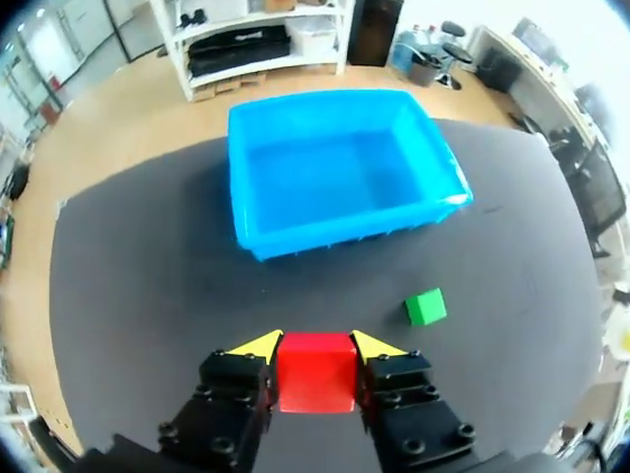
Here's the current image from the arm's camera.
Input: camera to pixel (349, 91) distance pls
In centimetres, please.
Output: 23.9 cm
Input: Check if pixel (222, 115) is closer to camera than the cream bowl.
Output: This image doesn't seem to have a cream bowl in it.
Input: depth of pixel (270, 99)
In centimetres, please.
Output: 22.8 cm
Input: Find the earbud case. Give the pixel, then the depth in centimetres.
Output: This image doesn't seem to have an earbud case in it.
